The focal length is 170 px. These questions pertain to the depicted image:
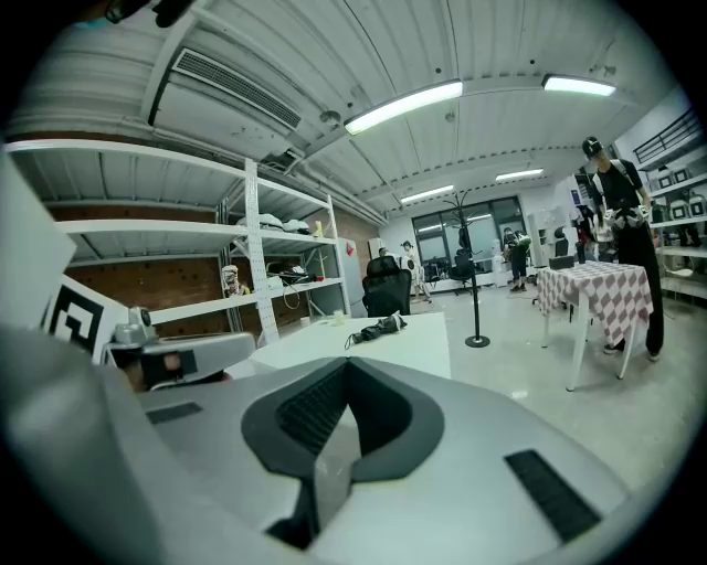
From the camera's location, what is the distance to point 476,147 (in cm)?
212.9

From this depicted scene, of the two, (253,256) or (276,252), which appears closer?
(253,256)

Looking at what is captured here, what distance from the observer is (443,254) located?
4604 millimetres

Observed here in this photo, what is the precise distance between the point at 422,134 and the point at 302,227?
2.318 metres

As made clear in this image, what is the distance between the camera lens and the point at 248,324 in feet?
4.811

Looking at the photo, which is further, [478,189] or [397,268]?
[478,189]

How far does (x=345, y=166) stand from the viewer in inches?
102.57

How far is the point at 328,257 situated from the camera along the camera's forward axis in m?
2.008

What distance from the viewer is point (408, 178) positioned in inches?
125.22

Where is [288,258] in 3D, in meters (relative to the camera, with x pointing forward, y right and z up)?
(2.014, -0.810, 0.249)

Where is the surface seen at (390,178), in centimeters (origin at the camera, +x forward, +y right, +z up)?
(320.1, 79.3, 214.3)

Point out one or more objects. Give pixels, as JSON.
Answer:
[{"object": "standing person", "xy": [616, 220]}]

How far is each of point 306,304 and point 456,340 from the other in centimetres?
203.6

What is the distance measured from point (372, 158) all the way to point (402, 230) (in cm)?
291.6

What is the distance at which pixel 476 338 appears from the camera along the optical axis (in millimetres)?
1669

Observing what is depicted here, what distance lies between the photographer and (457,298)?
12.160 ft

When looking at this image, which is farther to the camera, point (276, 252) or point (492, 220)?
point (492, 220)

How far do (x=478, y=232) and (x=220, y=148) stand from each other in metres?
5.998
